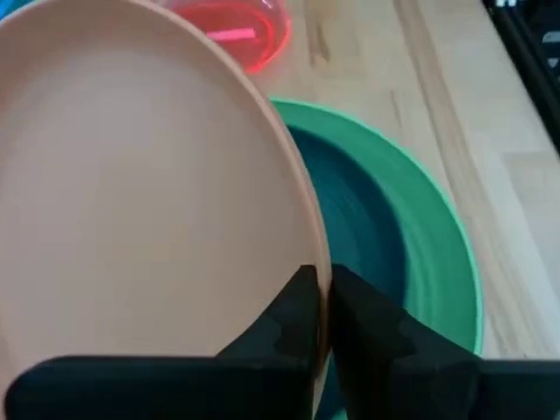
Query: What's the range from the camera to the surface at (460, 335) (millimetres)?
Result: 193 millimetres
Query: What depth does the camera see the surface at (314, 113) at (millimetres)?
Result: 256 millimetres
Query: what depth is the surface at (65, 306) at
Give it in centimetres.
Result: 15.5 centimetres
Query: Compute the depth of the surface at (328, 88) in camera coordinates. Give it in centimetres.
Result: 33.2 centimetres
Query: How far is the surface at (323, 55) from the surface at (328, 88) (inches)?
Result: 1.7 inches
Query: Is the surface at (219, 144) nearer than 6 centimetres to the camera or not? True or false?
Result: false
